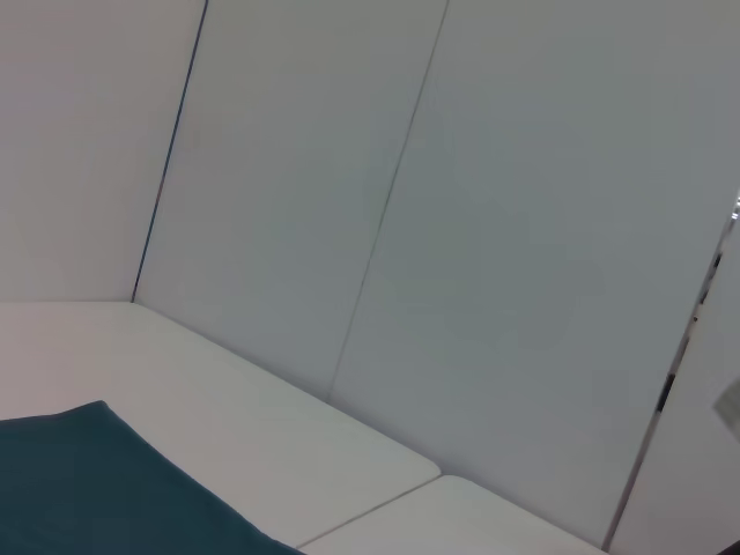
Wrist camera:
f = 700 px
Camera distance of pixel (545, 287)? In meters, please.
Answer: 0.803 meters.
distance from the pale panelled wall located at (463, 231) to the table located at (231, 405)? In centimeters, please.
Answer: 34.6 centimeters.
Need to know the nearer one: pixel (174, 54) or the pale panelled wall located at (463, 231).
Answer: The pale panelled wall located at (463, 231).
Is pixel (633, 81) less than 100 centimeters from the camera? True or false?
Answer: True.
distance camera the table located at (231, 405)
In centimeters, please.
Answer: 83.5 centimeters.
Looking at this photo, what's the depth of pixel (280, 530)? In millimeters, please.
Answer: 602 millimeters.
